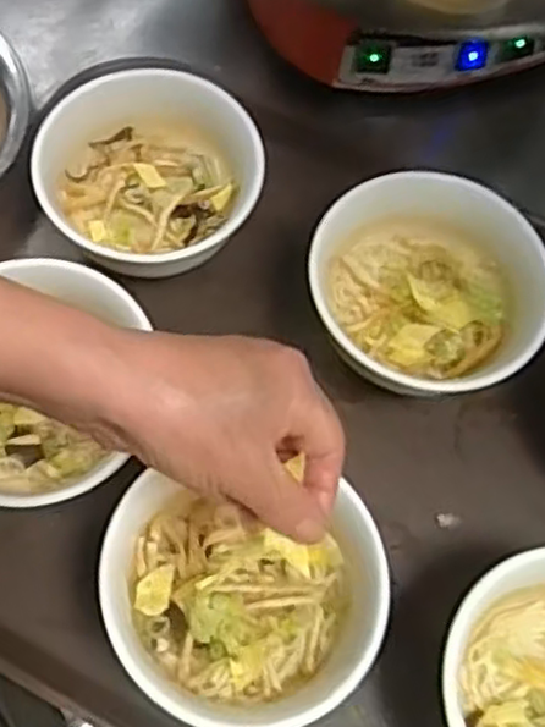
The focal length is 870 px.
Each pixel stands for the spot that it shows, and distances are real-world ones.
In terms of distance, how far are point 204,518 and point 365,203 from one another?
19.9 centimetres

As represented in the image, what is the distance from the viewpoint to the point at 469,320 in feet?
1.65

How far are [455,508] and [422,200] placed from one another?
173 mm

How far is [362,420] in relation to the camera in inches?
20.50

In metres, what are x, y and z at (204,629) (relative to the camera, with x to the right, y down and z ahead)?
(-0.034, 0.125, 0.425)

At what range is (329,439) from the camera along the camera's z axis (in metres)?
0.35

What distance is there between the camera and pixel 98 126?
0.52 meters

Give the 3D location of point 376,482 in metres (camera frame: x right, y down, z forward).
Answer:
(0.058, 0.065, 0.508)

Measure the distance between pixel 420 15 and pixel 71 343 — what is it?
0.30 metres

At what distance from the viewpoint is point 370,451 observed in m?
0.51

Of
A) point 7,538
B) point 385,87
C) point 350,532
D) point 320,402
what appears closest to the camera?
point 320,402

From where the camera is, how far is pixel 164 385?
30.2cm

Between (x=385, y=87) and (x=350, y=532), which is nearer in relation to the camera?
(x=350, y=532)

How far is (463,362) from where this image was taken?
49.5 centimetres

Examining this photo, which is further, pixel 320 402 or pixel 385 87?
pixel 385 87

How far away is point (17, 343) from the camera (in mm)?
291

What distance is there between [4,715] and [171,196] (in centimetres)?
29.7

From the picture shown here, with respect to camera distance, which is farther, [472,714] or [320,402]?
[472,714]

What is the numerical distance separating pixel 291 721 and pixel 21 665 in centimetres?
15.6

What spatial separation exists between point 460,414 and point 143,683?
0.795ft

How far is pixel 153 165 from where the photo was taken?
52.7cm

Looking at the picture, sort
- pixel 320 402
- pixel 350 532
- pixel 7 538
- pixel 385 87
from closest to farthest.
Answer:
pixel 320 402, pixel 350 532, pixel 7 538, pixel 385 87

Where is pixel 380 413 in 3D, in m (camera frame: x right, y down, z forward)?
(0.062, 0.028, 0.524)
